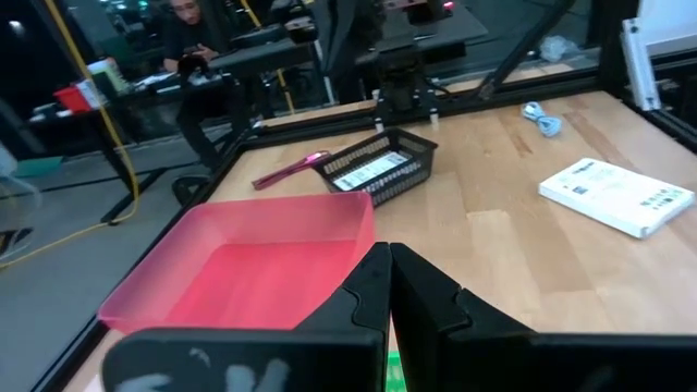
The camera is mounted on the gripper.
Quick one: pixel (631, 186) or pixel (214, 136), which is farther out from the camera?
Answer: pixel (214, 136)
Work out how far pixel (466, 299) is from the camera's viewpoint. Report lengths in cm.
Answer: roughly 7 cm
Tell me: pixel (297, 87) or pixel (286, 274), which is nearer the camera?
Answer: pixel (286, 274)
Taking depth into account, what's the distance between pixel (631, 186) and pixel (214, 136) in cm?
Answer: roughly 288 cm
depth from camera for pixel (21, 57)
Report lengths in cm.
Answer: roughly 319 cm
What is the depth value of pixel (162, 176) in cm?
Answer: roughly 296 cm
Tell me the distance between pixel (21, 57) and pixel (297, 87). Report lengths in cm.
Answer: roughly 271 cm
